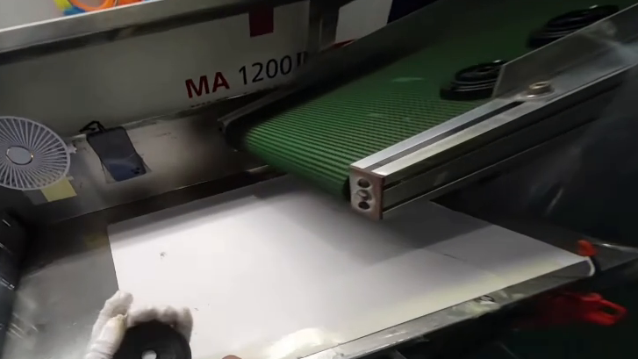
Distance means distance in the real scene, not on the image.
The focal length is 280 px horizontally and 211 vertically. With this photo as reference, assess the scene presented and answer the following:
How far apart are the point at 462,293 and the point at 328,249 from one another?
15.7 centimetres

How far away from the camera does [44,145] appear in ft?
1.068

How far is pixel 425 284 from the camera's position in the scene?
0.419 meters

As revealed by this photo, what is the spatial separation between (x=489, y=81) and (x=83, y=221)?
2.930ft

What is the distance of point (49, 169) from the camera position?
0.334 metres

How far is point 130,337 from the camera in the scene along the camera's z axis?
15.9 centimetres

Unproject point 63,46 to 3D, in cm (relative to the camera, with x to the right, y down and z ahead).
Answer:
(-38.1, -29.8, 38.3)

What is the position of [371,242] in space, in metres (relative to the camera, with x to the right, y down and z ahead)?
(0.079, 0.128, 0.499)

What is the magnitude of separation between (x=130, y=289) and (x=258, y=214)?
12.17 inches

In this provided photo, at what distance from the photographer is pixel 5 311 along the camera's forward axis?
8.89 inches

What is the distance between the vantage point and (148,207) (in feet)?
3.002

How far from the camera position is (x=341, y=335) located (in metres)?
0.316

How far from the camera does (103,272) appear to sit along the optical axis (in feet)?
1.123

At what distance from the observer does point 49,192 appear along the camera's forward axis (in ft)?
1.444

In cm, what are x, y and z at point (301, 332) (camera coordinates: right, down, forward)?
(-0.6, 22.8, 31.0)
